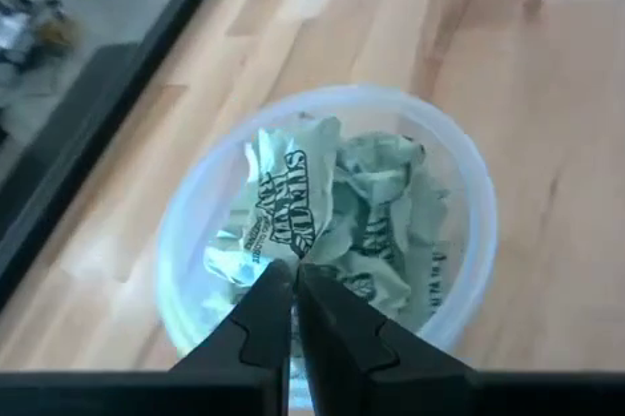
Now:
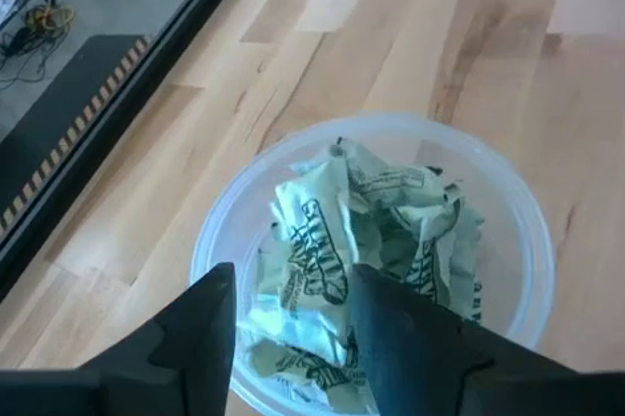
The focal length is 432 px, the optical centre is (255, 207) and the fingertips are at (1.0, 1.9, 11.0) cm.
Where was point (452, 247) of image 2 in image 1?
[409, 215]
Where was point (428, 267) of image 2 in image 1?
[384, 233]
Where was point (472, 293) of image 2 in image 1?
[431, 262]
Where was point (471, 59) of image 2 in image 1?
[451, 31]
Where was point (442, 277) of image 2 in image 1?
[398, 243]
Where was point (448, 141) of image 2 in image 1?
[419, 115]
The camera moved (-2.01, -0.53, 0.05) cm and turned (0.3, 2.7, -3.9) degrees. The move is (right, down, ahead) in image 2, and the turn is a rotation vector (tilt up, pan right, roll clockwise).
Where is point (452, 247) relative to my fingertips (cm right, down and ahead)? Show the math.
Match in image 1: (409, 215)
Lens distortion: small
Corrected for the turn = (409, 215) rotated by (-0.3, -2.7, 3.9) degrees = (386, 227)
Shift in x = 386 - 452 = -66 px
Pixels from centre = 386 - 255 = 131 px
Depth = (focal length * move right - pixels from centre * move ahead) / shift = (432 * (-2.01) - 131 * 0.05) / (-66) = (-868.32 - 6.55) / (-66) = -874.87 / (-66) = 13.3 cm
Right of the camera = (x - centre x) * depth / focal length = (452 - 255) * 13.3 / 432 = 6.1 cm
Down from the camera = (y - centre y) * depth / focal length = (247 - 207) * 13.3 / 432 = 1.2 cm
Offset = (right, down, depth) - fingertips = (6.1, 1.2, 13.3) - (1.0, 1.9, 11.0) = (5.1, -0.7, 2.3) cm
Is that point where the fingertips would close? no
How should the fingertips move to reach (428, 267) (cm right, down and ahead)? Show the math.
Match in image 1: (384, 233)
Lens distortion: small
Corrected for the turn = (384, 233) rotated by (-0.3, -2.7, 3.9) degrees = (360, 243)
Shift in x = 360 - 428 = -68 px
Pixels from centre = 360 - 255 = 105 px
Depth = (focal length * move right - pixels from centre * move ahead) / shift = (432 * (-2.01) - 105 * 0.05) / (-68) = (-868.32 - 5.25) / (-68) = -873.57 / (-68) = 12.8 cm
Right of the camera = (x - centre x) * depth / focal length = (428 - 255) * 12.8 / 432 = 5.1 cm
Down from the camera = (y - centre y) * depth / focal length = (267 - 207) * 12.8 / 432 = 1.8 cm
Offset = (right, down, depth) - fingertips = (5.1, 1.8, 12.8) - (1.0, 1.9, 11.0) = (4.1, -0.1, 1.8) cm
Is that point where the fingertips would close? no
